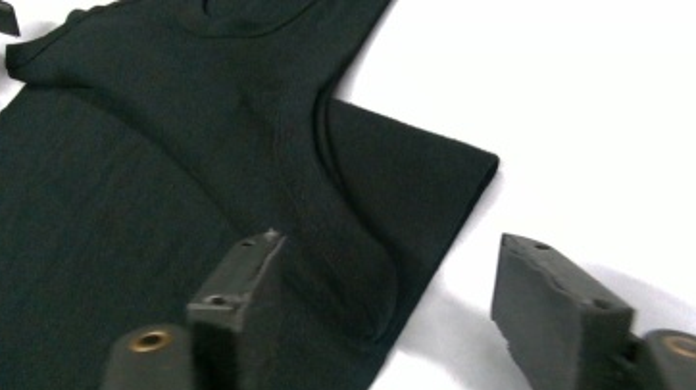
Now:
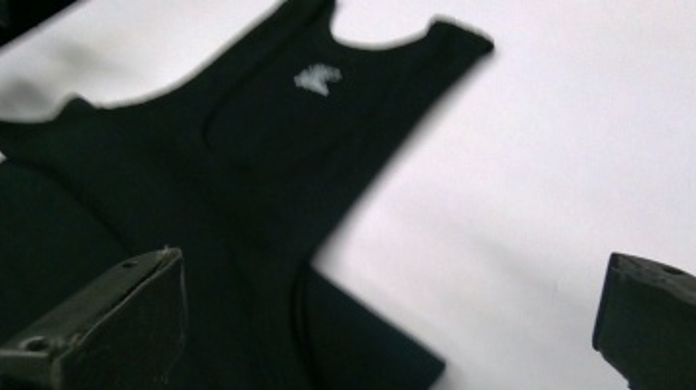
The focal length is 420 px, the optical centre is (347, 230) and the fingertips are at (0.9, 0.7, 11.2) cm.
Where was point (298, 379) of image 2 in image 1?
[331, 202]
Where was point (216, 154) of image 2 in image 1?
[218, 18]
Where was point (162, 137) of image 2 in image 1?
[161, 16]
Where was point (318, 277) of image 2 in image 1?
[341, 104]
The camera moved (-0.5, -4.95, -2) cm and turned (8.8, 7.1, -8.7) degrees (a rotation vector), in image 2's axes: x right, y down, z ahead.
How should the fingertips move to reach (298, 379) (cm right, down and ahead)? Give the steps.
Same point in image 1: (331, 202)
Lens distortion: small
Without the rotation = (331, 202) rotated by (-8.8, -7.1, 8.7) degrees = (278, 260)
Shift in y = 260 - 379 = -119 px
Pixels from centre = 260 - 230 = 30 px
Depth = (focal length * move down - pixels from centre * move ahead) / shift = (420 * (-4.95) - 30 * (-2)) / (-119) = (-2079 - (-60)) / (-119) = -2019 / (-119) = 17.0 cm
Right of the camera = (x - centre x) * depth / focal length = (298 - 347) * 17.0 / 420 = -2.0 cm
Down from the camera = (y - centre y) * depth / focal length = (379 - 230) * 17.0 / 420 = 6.0 cm
From the fingertips = (right, down, depth) - fingertips = (-2.0, 6.0, 17.0) - (0.9, 0.7, 11.2) = (-2.9, 5.3, 5.8) cm
Between the fingers? no
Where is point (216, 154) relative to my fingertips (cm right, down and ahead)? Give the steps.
Same point in image 1: (218, 18)
Lens distortion: small
Without the rotation = (218, 18) rotated by (-8.8, -7.1, 8.7) degrees = (198, 67)
Shift in y = 67 - 154 = -87 px
Pixels from centre = 67 - 230 = -163 px
Depth = (focal length * move down - pixels from centre * move ahead) / shift = (420 * (-4.95) - (-163) * (-2)) / (-87) = (-2079 - 326) / (-87) = -2405 / (-87) = 27.6 cm
Right of the camera = (x - centre x) * depth / focal length = (216 - 347) * 27.6 / 420 = -8.6 cm
Down from the camera = (y - centre y) * depth / focal length = (154 - 230) * 27.6 / 420 = -5.0 cm
From the fingertips = (right, down, depth) - fingertips = (-8.6, -5.0, 27.6) - (0.9, 0.7, 11.2) = (-9.5, -5.7, 16.4) cm
Between the fingers? no
